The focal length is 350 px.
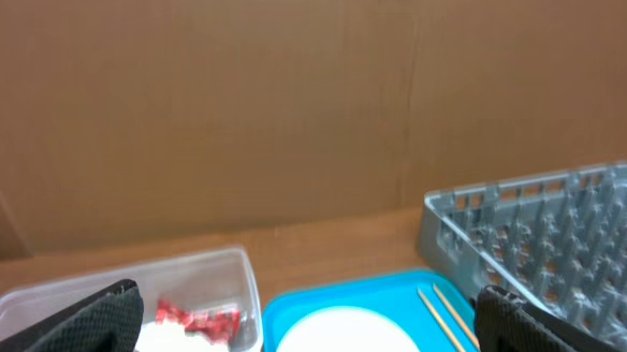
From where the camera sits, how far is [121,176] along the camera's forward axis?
0.651 metres

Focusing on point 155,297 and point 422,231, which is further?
point 422,231

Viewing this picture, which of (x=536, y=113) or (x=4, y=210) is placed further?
(x=536, y=113)

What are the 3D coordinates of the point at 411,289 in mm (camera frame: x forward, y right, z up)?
(564, 159, -183)

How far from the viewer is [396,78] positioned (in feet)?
2.176

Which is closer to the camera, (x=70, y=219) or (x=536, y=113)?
(x=70, y=219)

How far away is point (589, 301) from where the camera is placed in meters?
0.516

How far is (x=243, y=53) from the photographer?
1.960ft

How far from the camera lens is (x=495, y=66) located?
68.8 cm

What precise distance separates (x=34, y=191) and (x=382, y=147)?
0.670 meters

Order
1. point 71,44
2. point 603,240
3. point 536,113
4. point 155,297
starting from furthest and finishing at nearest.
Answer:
point 536,113, point 603,240, point 71,44, point 155,297

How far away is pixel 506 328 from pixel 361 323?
442mm

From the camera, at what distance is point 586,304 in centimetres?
50.7

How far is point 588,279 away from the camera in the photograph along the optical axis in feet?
1.806

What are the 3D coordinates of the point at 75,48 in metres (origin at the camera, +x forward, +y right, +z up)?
(0.551, -0.382, 0.204)

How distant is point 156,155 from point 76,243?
0.849 feet

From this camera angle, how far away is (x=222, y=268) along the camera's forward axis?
0.507 meters

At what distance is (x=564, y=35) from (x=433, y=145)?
12.92 inches

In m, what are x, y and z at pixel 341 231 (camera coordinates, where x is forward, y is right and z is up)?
(0.724, 0.059, -0.114)

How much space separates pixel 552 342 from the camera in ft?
0.221

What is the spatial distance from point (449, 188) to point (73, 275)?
0.778m

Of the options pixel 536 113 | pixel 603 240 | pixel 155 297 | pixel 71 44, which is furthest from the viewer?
pixel 536 113

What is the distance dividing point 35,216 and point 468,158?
0.887 metres
